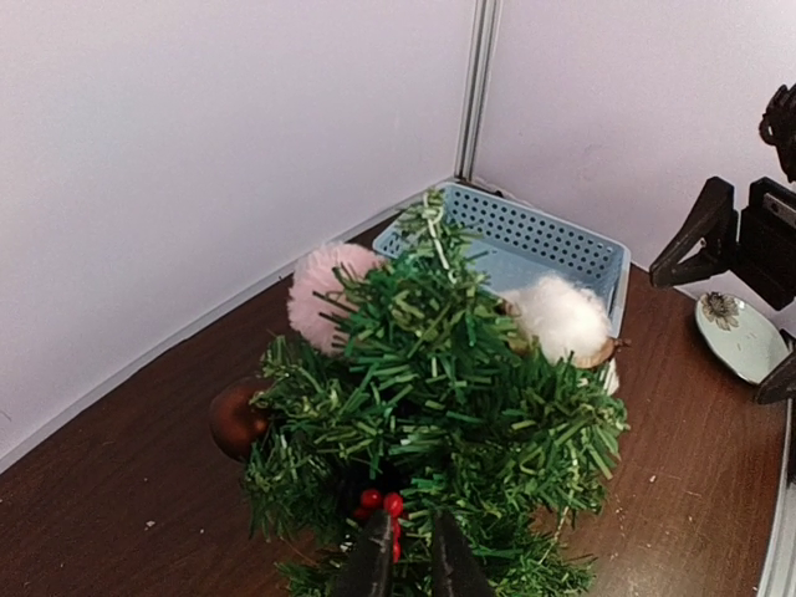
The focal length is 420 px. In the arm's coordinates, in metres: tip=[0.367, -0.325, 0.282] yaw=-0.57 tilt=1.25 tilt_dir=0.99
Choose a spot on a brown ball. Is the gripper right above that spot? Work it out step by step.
Brown ball: pixel (234, 422)
Where the gripper would land: (405, 568)
Gap right in the picture ≈ -0.090 m
Gap up in the picture ≈ 0.075 m
Picture right, in the arm's axes = (cos(yaw), sin(yaw)) = (cos(-0.57), sin(-0.57)) = (0.842, -0.540)
Picture up, in the arm's axes = (-sin(yaw), cos(yaw)) = (0.540, 0.842)
Move = gap right × picture right + gap up × picture up = -0.090 × (0.842, -0.540) + 0.075 × (0.540, 0.842) = (-0.035, 0.112) m
Target = tip + move = (0.367, -0.325) + (-0.035, 0.112) = (0.332, -0.213) m
Distance to move = √((-0.035)² + 0.112²) = 0.117 m
Lined up (within 0.02 m)? 0.117 ≥ 0.02, so no
